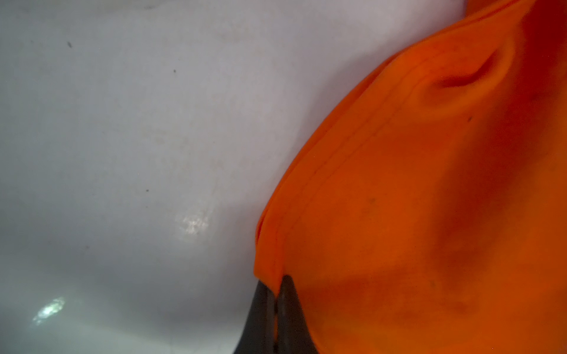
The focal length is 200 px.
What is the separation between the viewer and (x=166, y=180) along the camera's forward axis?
87 millimetres

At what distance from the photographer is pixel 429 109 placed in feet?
0.270

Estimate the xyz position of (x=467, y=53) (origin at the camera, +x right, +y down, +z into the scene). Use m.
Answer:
(0.078, -0.047, 0.082)

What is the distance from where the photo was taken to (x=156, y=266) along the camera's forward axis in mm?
91

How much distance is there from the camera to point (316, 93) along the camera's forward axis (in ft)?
0.290

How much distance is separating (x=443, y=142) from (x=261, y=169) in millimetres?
81

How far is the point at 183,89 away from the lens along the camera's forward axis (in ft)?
0.275

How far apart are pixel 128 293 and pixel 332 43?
0.140 metres

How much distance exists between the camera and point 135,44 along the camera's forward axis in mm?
80

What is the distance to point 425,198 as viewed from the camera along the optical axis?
0.294 feet

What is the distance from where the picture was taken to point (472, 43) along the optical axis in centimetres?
8.1

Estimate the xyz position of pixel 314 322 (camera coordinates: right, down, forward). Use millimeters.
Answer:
(17, 67, 96)

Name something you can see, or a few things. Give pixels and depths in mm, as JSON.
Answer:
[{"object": "orange t-shirt", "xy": [430, 214], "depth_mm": 90}]

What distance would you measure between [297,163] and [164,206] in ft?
0.204

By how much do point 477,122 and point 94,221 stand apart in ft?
0.560
